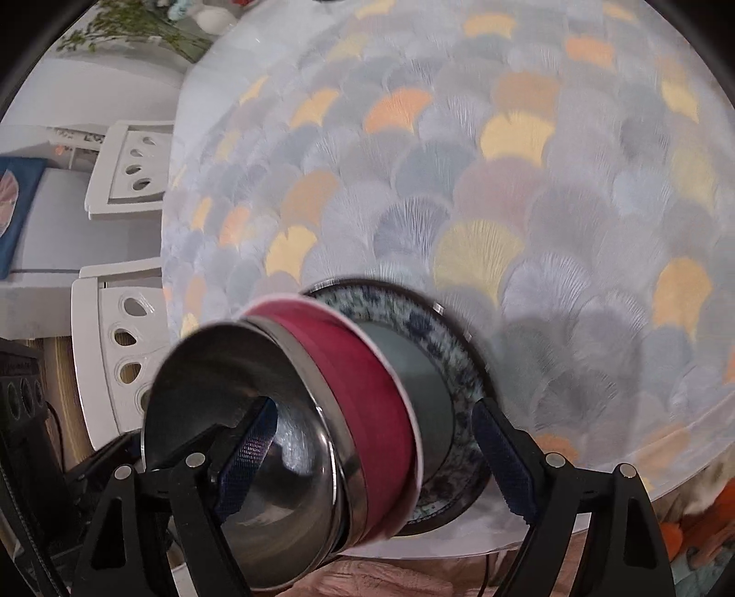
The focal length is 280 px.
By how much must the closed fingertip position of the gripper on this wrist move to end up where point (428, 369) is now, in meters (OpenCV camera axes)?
(0.034, -0.008, 0.032)

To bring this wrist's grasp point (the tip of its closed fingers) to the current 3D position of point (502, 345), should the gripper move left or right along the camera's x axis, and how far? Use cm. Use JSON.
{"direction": "right", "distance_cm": 7.8}

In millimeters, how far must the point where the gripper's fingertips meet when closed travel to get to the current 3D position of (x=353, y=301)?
70

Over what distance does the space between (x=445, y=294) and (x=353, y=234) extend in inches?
3.18

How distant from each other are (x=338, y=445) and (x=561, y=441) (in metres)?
0.147

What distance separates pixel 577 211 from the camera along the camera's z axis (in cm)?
12.5

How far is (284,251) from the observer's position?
9.19 inches

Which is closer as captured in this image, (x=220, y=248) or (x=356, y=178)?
(x=356, y=178)

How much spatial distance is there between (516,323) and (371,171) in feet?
0.487

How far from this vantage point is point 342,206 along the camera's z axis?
8.07 inches

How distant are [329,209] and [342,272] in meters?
0.054

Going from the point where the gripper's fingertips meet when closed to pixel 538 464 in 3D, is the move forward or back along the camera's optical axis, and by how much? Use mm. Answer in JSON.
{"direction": "back", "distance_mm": 63}

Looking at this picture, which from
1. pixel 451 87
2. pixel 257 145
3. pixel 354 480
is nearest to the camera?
pixel 354 480

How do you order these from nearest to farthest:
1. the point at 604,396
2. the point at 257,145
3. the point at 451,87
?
the point at 604,396 → the point at 451,87 → the point at 257,145

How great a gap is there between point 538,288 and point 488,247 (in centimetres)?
3.9

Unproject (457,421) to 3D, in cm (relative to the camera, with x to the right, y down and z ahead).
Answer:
(5.3, 6.1, 15.6)

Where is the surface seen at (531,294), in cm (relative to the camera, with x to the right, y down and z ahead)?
(9.5, -1.5, 14.6)

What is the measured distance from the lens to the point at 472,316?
16.5cm

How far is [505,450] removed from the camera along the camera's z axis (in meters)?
0.081

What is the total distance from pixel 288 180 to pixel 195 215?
17.8cm

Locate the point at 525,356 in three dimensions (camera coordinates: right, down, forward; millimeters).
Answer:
(92, 21, 148)

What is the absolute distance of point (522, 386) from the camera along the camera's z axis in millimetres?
148

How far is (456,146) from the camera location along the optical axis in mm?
158

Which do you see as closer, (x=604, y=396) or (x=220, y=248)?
(x=604, y=396)

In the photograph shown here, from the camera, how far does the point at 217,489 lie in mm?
62

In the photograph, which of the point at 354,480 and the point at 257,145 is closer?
the point at 354,480

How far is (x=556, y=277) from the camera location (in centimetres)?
13.7
